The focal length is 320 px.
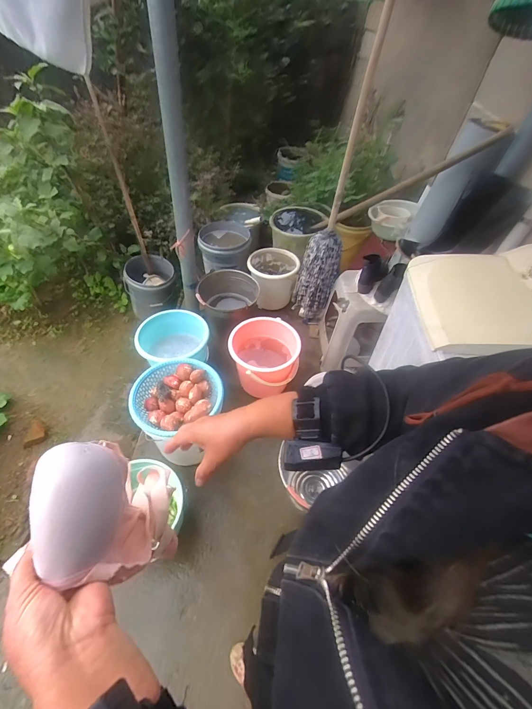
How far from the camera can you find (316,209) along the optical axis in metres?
2.383

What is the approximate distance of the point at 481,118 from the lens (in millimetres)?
1305

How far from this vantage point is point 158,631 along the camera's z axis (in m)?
1.037

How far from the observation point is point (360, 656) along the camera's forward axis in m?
0.145

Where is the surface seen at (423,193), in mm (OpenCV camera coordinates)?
(1056, -1081, 2134)

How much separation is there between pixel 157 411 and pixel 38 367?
1300 millimetres

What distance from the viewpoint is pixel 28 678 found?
0.723 feet

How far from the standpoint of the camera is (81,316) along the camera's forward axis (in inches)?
90.89

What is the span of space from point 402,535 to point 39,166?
2674 mm

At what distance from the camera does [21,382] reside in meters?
1.967

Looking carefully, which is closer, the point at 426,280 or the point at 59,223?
the point at 426,280

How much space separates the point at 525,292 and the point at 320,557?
106.4 centimetres

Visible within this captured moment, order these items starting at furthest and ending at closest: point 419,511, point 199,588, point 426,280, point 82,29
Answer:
point 199,588, point 426,280, point 82,29, point 419,511

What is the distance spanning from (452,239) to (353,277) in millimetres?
443

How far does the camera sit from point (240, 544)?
124.2 centimetres

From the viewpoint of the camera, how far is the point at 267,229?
2.172m

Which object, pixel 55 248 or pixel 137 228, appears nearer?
pixel 55 248

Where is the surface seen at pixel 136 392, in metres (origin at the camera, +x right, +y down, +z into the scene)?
(-0.492, 0.145, 1.206)

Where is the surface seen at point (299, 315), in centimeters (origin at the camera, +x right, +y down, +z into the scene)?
(21.9, -24.9, 205.0)

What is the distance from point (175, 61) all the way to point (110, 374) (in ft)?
5.075

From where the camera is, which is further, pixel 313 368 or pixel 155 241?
pixel 155 241

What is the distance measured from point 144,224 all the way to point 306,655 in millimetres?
2633

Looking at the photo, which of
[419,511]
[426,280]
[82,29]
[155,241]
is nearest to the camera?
[419,511]
